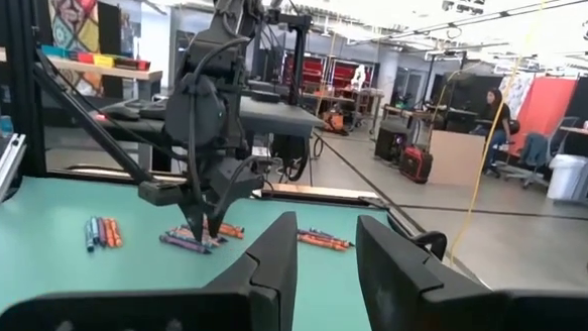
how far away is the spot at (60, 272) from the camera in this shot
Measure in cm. about 41 cm
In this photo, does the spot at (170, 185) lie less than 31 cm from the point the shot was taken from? no
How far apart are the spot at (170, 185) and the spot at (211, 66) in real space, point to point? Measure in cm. about 16 cm
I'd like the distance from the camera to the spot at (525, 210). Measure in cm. about 350 cm
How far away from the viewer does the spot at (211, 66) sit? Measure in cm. about 40 cm
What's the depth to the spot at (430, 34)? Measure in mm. about 4956 mm
